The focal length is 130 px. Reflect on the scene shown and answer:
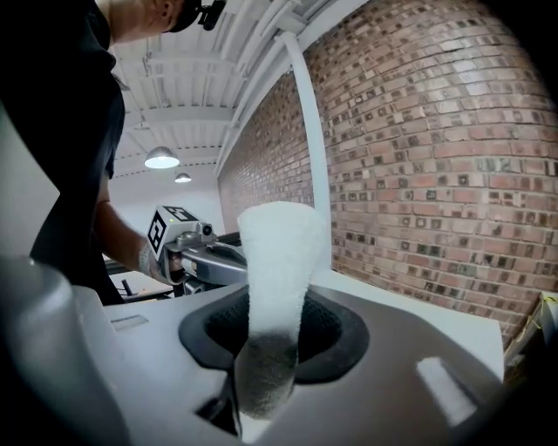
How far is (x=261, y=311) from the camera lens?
0.253 feet

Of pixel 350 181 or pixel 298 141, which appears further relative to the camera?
pixel 298 141

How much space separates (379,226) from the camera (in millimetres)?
603

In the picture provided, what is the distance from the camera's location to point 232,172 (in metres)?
2.768

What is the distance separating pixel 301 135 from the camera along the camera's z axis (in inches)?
37.60

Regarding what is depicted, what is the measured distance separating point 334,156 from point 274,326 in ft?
3.007

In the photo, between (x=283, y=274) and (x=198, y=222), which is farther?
(x=198, y=222)

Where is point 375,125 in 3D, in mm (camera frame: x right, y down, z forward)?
(502, -493, 504)

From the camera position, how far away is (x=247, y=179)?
2111 millimetres

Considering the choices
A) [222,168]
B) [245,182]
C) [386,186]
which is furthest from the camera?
[222,168]

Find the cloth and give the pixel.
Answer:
(282, 247)

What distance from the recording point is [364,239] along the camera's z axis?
692mm

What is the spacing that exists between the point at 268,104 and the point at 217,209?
4.154 m

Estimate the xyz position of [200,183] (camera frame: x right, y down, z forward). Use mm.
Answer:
(-2793, -1313, 4257)

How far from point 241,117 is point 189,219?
236.6 cm

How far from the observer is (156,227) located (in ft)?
0.483

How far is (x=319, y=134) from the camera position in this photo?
2.187 feet

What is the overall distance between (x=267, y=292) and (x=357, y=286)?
1.807ft
